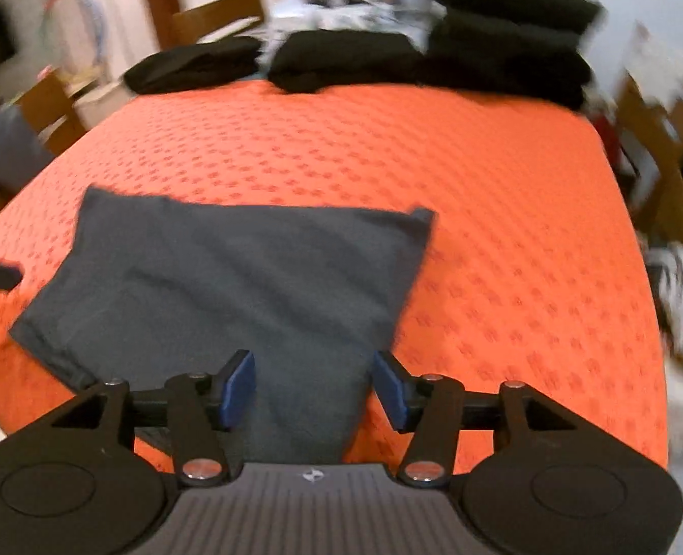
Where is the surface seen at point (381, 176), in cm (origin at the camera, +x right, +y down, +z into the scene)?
(4.1, -10.1, 37.5)

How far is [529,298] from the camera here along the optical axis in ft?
0.879

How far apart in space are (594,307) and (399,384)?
0.240m

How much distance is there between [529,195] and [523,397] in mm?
322

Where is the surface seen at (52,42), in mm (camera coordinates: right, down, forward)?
(-2695, -2243, 2314)

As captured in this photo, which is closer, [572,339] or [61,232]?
[572,339]

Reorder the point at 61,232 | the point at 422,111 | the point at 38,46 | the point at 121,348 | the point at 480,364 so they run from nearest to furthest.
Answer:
the point at 121,348 → the point at 480,364 → the point at 61,232 → the point at 422,111 → the point at 38,46

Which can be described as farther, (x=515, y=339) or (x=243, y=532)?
(x=515, y=339)

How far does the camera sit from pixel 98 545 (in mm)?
35

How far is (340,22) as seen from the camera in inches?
30.17

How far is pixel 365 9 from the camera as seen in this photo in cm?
78.0

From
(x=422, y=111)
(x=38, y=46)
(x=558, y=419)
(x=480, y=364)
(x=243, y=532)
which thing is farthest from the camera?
(x=38, y=46)

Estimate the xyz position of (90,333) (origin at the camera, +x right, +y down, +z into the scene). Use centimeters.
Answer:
(-16.5, 3.9, 21.2)

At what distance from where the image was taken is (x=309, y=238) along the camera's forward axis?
0.245 meters

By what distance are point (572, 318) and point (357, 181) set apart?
236mm

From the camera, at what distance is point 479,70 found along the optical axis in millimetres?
456

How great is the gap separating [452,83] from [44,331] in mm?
579

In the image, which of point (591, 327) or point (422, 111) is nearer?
point (591, 327)

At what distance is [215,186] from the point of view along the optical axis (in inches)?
14.98

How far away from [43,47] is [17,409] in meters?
4.130

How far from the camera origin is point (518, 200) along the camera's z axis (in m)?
0.344

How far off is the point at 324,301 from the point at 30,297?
0.309m

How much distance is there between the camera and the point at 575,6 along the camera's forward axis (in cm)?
36.2
